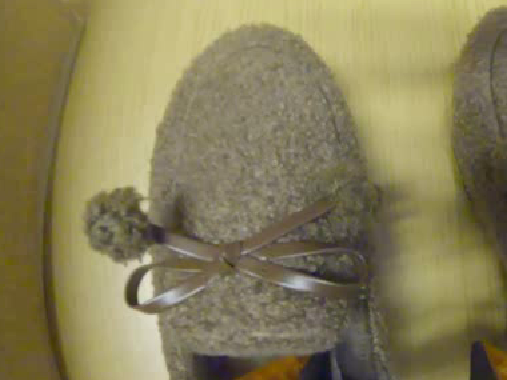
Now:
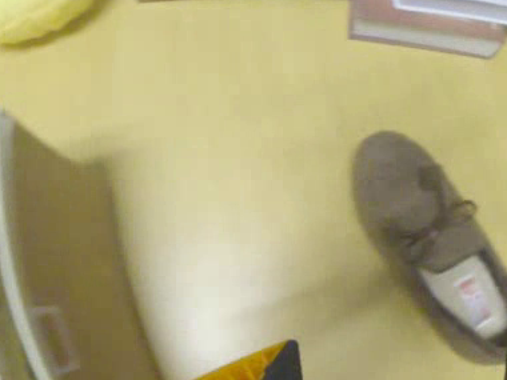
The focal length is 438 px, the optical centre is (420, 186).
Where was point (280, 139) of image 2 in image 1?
[352, 11]
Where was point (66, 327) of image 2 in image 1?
moved
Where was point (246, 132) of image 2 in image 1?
out of view
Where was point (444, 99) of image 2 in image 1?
out of view
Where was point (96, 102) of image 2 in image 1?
out of view
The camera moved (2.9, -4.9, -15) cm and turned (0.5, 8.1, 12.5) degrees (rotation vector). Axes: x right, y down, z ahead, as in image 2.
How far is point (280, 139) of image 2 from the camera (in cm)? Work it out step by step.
Same point in image 1: (352, 11)
Lens distortion: too large to triangulate
Depth ≈ 36.9 cm
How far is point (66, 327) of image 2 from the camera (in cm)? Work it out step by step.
Same point in image 1: it moved, so can't triangulate
Depth ≈ 15.7 cm
